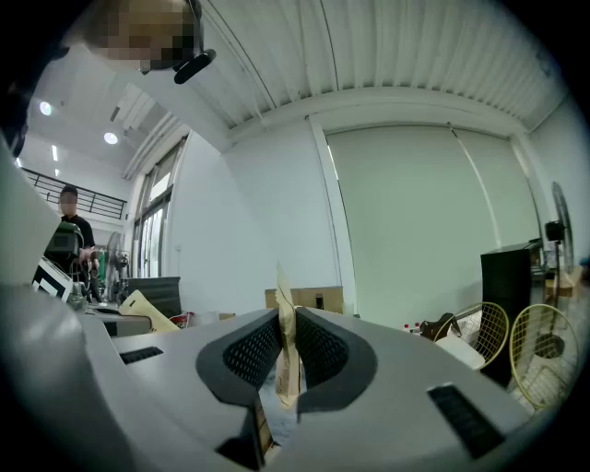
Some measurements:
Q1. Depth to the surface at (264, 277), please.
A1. about 1124 mm

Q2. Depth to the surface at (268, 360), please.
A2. about 78 mm

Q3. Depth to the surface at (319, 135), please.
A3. about 1170 mm

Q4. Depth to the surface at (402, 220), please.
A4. about 998 mm

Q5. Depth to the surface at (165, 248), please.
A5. about 1649 mm

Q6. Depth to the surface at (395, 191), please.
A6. about 1050 mm

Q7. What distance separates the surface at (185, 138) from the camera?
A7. about 2668 mm

